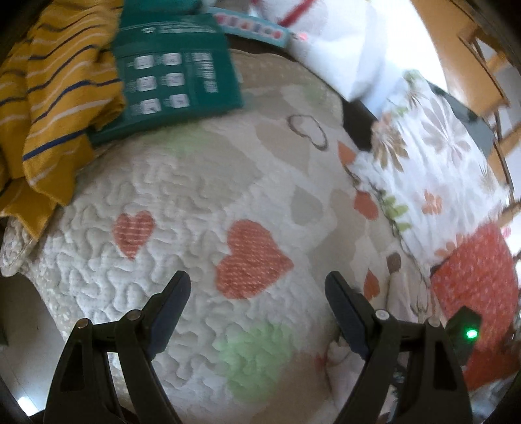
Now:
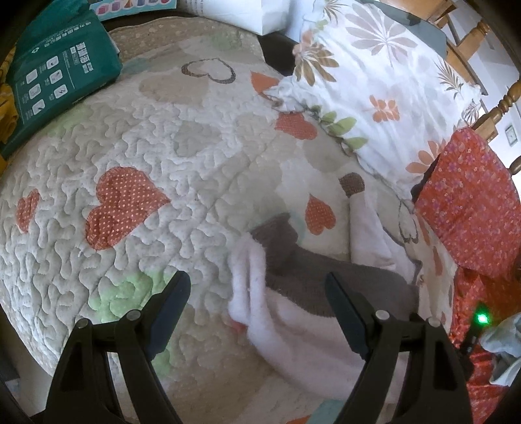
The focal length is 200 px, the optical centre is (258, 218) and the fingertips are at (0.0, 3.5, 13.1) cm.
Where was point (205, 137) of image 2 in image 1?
[312, 208]
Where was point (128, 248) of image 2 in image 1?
[261, 302]
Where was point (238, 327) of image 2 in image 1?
[319, 365]
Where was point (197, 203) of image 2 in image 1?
[308, 269]
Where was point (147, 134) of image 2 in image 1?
[269, 192]
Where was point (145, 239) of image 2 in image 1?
[274, 296]
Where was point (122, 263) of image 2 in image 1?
[254, 313]
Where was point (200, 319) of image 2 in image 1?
[299, 358]
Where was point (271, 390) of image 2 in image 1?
[323, 411]
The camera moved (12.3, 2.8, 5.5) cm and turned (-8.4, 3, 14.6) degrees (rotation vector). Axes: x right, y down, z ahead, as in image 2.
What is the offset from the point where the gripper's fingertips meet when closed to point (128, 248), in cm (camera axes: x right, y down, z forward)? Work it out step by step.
In image 1: (261, 302)
Lens distortion: too large to triangulate
Estimated depth ≈ 14.8 cm
Right of the camera ≈ -11.4 cm
Down from the camera ≈ 2.7 cm
From the fingertips = (right, down, depth) - fingertips = (-11.4, 2.7, 14.8) - (0.0, 3.5, 13.1) = (-11.4, -0.8, 1.7) cm
Between the fingers? no
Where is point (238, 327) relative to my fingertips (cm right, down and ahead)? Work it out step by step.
In image 1: (319, 365)
Lens distortion: too large to triangulate
Estimated depth ≈ 16.5 cm
Right of the camera ≈ -1.8 cm
Down from the camera ≈ 10.1 cm
From the fingertips = (right, down, depth) - fingertips = (-1.8, 10.1, 16.5) - (0.0, 3.5, 13.1) = (-1.8, 6.6, 3.4) cm
Between the fingers? no
